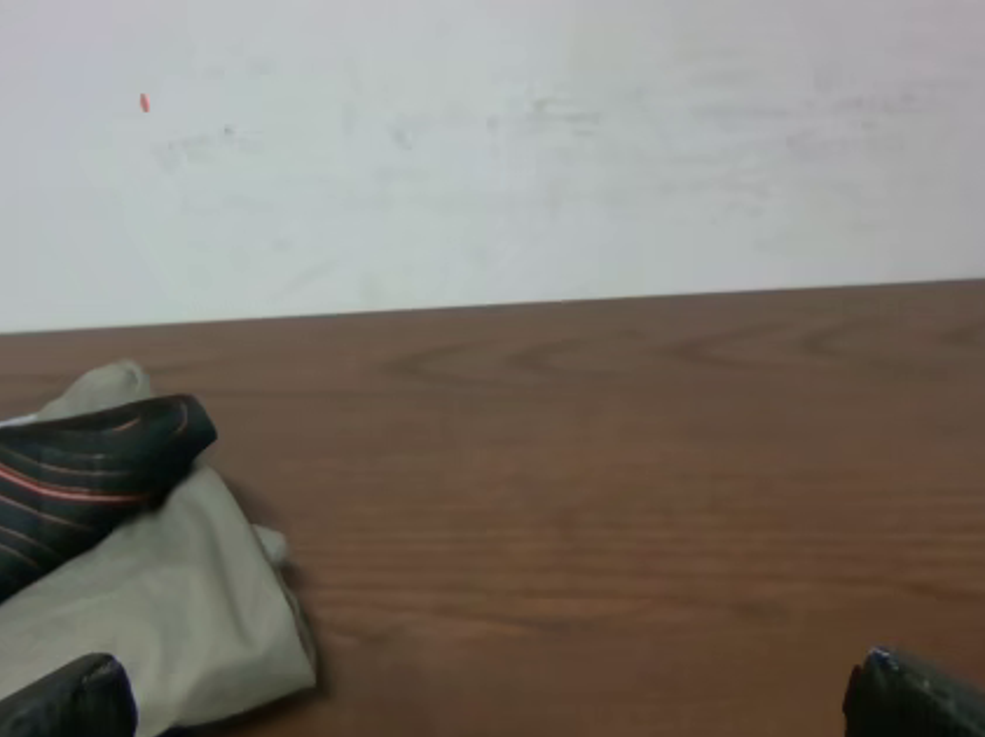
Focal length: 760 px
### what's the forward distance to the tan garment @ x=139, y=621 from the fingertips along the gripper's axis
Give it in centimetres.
approx. 12.0 centimetres

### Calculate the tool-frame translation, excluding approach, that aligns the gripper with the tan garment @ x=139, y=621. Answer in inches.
left 4.5 inches and down 3.6 inches

